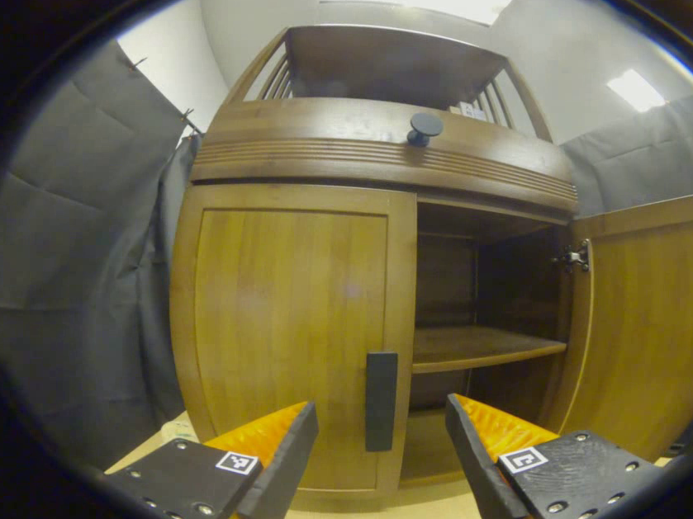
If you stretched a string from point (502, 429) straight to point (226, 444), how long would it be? 11.2 cm
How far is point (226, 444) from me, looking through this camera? 7.0 cm
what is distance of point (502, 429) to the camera 7.3 cm
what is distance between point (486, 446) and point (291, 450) 7.7 cm
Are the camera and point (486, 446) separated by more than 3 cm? Yes
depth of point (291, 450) 7.8 cm
